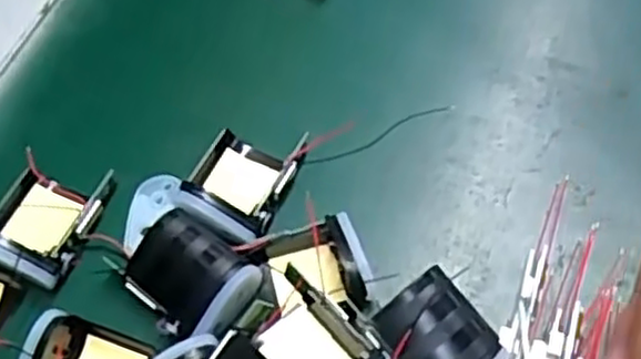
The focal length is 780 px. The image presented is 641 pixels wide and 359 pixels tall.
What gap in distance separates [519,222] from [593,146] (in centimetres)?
4.8

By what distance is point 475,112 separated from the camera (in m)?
0.33

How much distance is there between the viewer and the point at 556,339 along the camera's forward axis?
0.27 metres

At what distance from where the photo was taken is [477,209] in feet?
1.01

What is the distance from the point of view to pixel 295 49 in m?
0.35

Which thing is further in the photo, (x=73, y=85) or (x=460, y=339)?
(x=73, y=85)

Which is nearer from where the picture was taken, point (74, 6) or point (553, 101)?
point (553, 101)

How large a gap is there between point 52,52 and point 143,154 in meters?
0.07

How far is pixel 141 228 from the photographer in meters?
0.31

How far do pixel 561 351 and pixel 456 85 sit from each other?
0.409ft

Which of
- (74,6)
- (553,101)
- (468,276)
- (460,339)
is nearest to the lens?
(460,339)

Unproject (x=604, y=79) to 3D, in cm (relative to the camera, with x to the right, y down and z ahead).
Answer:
(12.4, -4.4, 33.2)

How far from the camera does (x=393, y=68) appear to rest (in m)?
0.34

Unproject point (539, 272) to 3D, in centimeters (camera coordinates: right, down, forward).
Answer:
(8.2, 3.5, 28.9)

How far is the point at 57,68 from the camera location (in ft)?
1.16

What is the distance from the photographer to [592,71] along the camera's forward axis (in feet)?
1.10

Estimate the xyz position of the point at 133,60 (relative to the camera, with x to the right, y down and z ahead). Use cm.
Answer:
(-8.4, -5.4, 35.5)

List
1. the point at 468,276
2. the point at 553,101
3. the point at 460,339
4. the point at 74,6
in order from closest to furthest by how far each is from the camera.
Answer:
the point at 460,339, the point at 468,276, the point at 553,101, the point at 74,6

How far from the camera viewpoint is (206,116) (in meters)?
0.34

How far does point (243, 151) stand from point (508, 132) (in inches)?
4.40

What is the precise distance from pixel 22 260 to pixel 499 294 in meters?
0.18

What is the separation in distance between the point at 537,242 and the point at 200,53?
0.555ft
